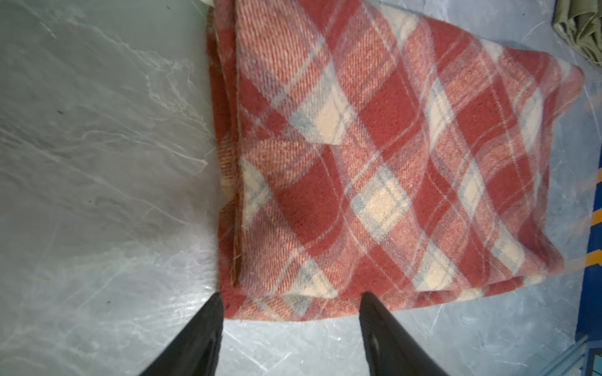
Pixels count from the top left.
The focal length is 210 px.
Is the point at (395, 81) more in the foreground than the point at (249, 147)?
nope
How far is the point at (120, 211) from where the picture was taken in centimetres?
11.7 centimeters
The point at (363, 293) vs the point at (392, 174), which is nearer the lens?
the point at (363, 293)
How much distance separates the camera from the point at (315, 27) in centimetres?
11.3 centimeters
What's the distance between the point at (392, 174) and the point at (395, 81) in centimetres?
6.2 centimeters
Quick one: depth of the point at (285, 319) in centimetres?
14.7 centimeters
